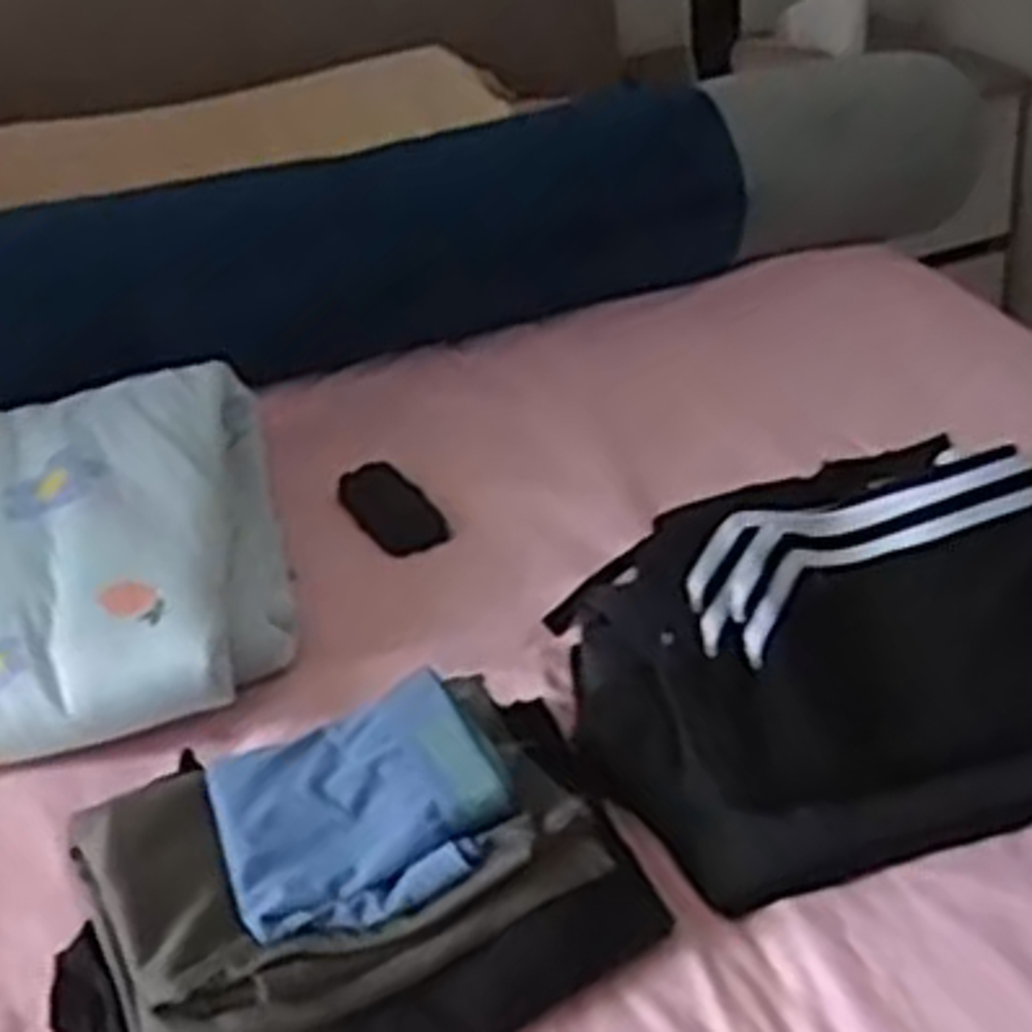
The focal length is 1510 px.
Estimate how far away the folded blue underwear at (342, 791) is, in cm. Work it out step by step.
Edges: (227, 876), (510, 750)
Physical size ≈ 15.8 cm
Size in pixels = √((510 − 227)² + (876 − 750)²) = 310 px
Depth = focal length × physical size / size in pixels = 1510 × 15.8 / 310 = 77.0 cm
